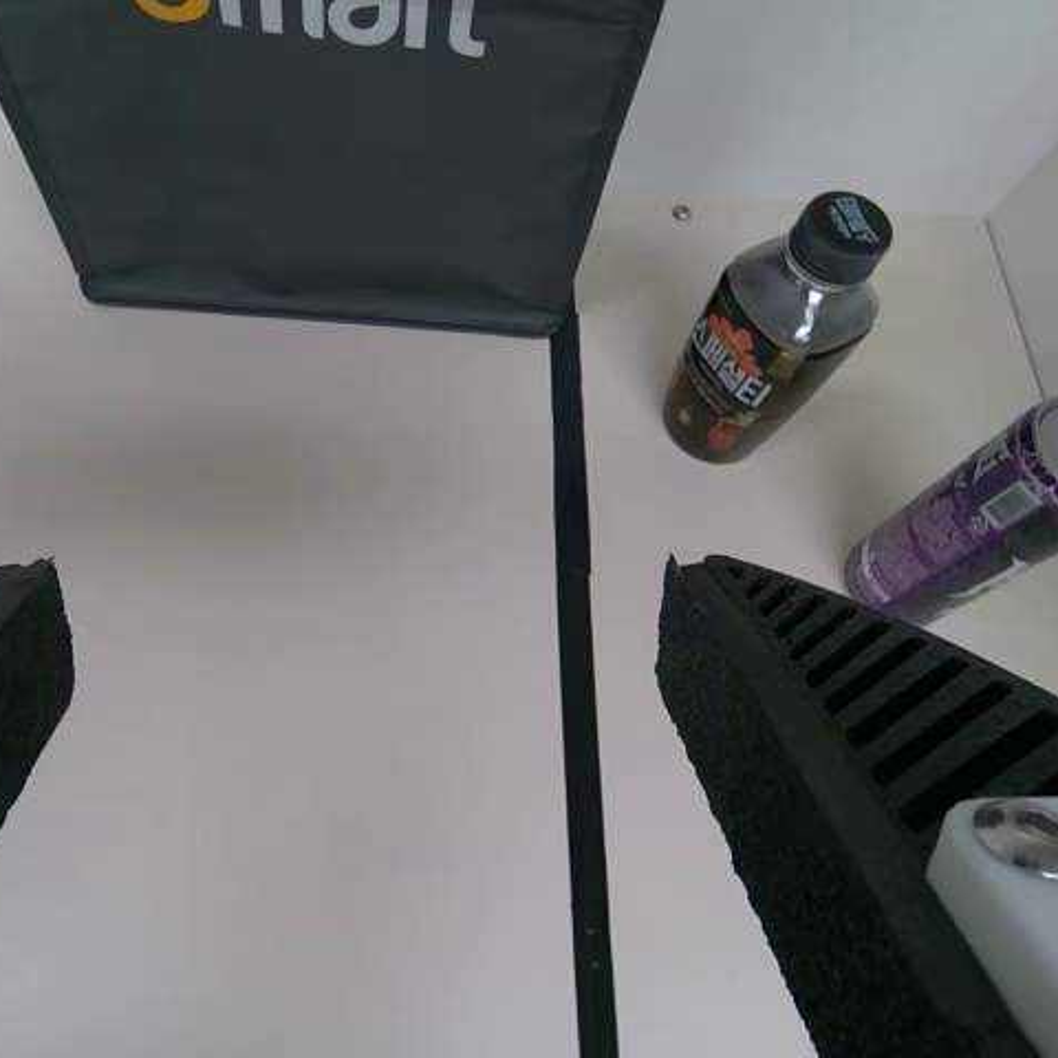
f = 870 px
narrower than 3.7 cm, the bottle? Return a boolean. false
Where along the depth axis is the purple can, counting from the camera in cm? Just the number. 38.4
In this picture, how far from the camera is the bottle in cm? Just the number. 40.9
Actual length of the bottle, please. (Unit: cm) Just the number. 16.7
